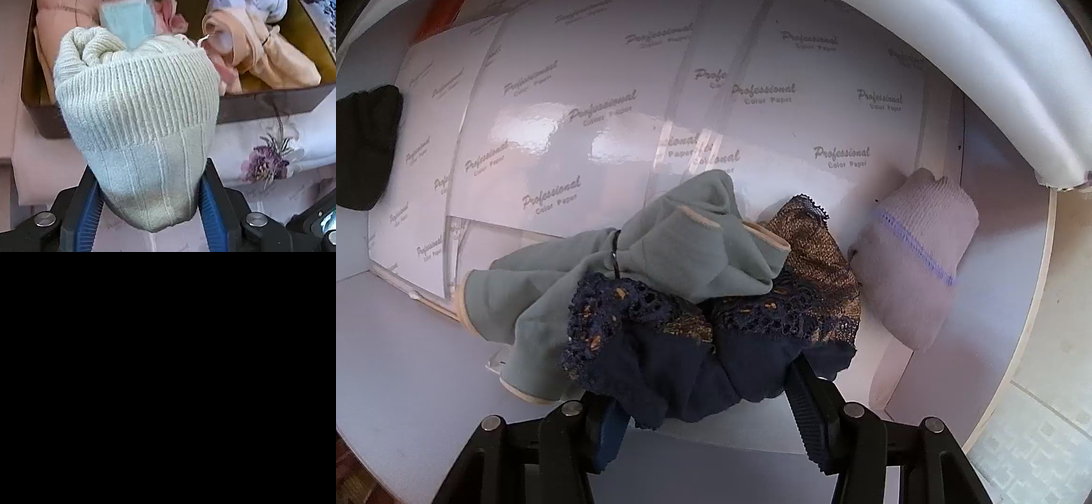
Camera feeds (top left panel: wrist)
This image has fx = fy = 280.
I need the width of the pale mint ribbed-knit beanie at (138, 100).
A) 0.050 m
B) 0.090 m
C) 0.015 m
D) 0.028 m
A) 0.050 m
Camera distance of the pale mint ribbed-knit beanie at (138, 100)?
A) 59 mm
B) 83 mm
B) 83 mm
